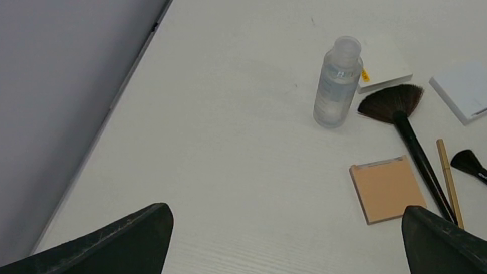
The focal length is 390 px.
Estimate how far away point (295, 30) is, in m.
0.523
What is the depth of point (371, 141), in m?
0.456
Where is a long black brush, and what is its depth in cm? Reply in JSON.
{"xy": [389, 105], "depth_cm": 47.0}
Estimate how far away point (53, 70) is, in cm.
38.1
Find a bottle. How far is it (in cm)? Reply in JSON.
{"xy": [342, 67], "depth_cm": 37.2}
